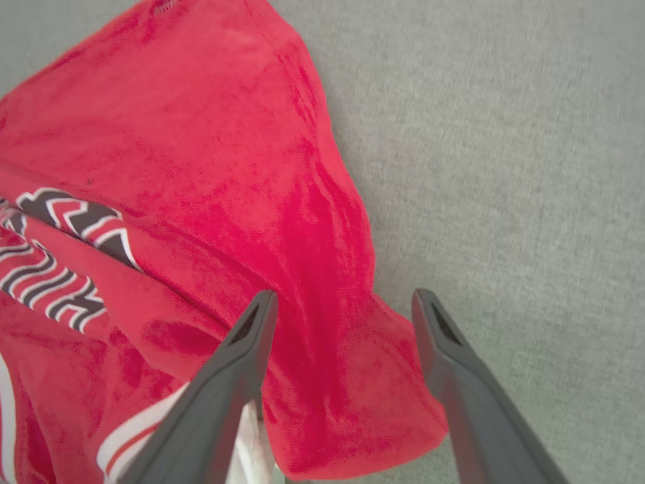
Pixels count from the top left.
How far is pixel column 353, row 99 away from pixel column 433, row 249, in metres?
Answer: 0.11 m
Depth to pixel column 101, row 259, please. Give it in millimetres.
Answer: 164 mm
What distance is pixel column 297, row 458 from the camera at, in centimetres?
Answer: 14 cm
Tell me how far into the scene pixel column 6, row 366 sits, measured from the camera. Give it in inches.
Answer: 7 in
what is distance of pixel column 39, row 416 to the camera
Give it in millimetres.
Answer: 178 mm
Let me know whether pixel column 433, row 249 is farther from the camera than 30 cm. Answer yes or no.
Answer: no
